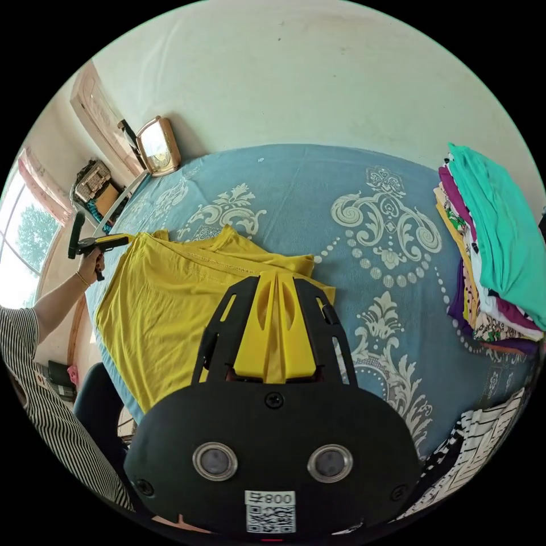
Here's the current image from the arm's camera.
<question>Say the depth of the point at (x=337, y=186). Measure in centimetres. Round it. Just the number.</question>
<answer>39</answer>
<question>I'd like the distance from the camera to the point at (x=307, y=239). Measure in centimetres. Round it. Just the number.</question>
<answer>34</answer>
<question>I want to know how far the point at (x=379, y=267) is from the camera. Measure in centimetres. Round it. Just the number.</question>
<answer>28</answer>
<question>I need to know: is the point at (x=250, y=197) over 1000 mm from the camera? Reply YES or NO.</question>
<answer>NO</answer>
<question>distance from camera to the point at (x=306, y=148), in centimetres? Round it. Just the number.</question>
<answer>51</answer>
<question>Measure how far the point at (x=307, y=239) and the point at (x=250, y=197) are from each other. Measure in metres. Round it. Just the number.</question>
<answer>0.25</answer>
